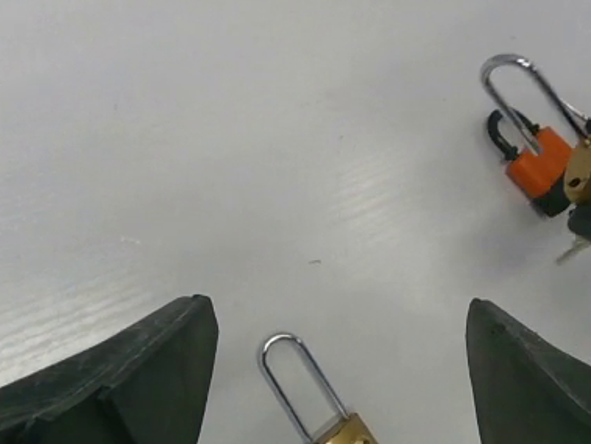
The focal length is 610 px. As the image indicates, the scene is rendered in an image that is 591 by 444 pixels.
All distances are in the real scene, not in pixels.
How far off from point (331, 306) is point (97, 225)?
0.118 metres

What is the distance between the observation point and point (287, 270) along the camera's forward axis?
0.310 metres

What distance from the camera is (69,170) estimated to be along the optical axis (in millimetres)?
291

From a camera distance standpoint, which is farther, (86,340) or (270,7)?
(270,7)

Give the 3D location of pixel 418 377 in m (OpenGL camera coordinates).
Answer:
(0.065, -0.083, -0.316)

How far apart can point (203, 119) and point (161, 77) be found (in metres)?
0.029

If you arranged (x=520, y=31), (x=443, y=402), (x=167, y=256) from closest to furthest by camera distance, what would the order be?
(x=167, y=256) < (x=443, y=402) < (x=520, y=31)

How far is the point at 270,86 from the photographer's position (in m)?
0.337

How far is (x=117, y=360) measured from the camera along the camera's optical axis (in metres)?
0.102

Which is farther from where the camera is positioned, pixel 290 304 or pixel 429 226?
pixel 429 226

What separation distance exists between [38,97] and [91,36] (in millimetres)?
42

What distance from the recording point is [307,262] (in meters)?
0.315

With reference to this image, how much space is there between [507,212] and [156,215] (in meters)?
0.207

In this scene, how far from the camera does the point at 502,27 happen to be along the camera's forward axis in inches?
16.06

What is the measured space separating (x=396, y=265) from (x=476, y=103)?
0.127m

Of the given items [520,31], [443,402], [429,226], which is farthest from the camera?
[520,31]

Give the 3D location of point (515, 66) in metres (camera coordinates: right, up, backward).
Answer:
(0.149, 0.106, -0.403)

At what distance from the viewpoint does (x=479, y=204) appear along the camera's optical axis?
360 mm

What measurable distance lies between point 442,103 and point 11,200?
0.794 feet

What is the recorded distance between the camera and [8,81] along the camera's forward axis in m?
0.294

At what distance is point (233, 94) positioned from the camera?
329 mm

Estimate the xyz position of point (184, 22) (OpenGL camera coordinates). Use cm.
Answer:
(-5.8, 10.5, -33.2)
